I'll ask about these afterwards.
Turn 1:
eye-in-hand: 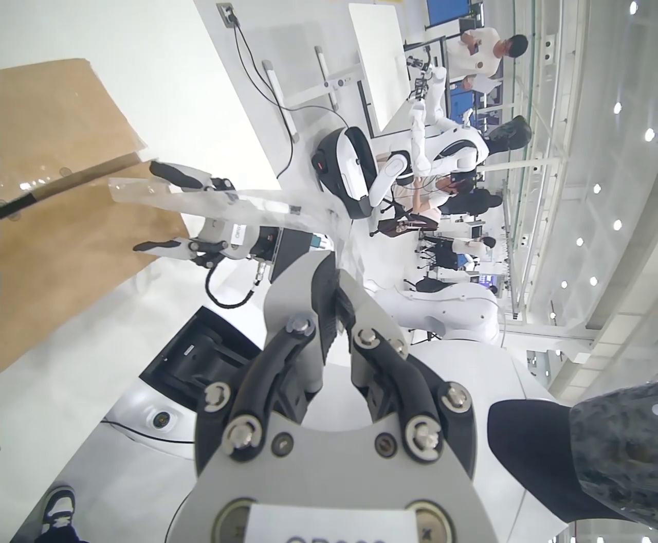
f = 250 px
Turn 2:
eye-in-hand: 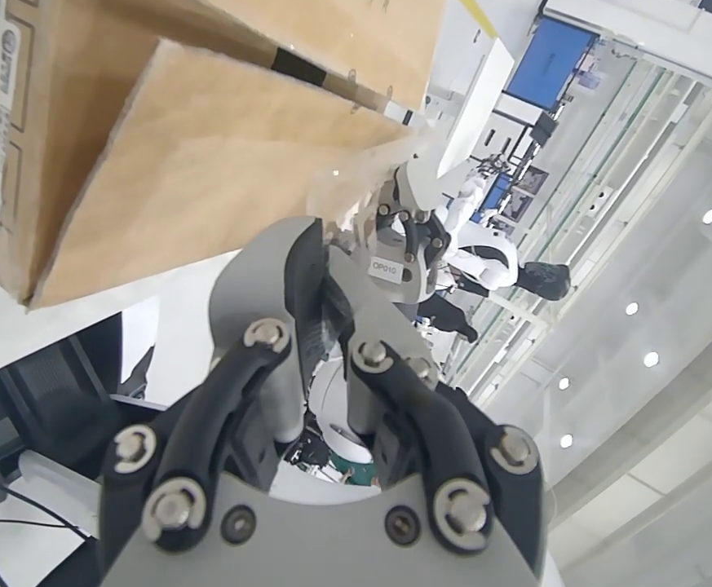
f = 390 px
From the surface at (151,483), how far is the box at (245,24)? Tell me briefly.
I'd say 0.14 metres.
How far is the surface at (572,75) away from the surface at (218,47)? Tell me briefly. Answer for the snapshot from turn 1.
It comes to 6.53 metres.
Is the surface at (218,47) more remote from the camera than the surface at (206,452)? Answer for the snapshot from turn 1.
Yes.
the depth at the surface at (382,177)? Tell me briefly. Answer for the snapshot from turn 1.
The surface at (382,177) sits about 1.90 metres away.
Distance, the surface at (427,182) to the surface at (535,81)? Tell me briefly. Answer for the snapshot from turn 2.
Close to 6.70 metres.
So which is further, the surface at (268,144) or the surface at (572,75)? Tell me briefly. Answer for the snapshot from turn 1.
The surface at (572,75) is further.
